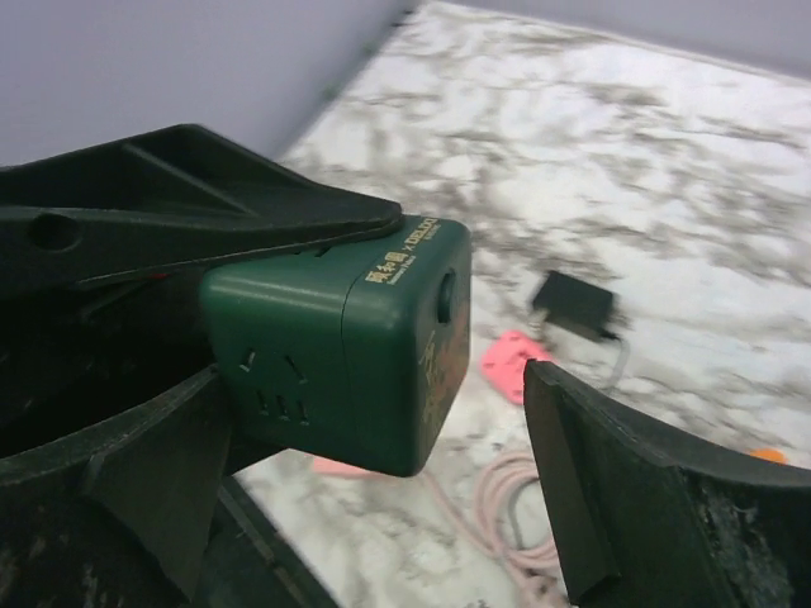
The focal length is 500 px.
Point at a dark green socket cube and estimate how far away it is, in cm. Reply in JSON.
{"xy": [342, 342], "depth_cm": 11.1}
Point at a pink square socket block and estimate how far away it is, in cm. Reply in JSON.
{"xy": [504, 360], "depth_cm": 48.8}
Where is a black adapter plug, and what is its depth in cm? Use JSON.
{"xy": [578, 307], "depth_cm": 47.1}
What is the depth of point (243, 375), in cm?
12.9
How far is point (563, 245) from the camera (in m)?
0.54
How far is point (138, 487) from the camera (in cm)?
8.6
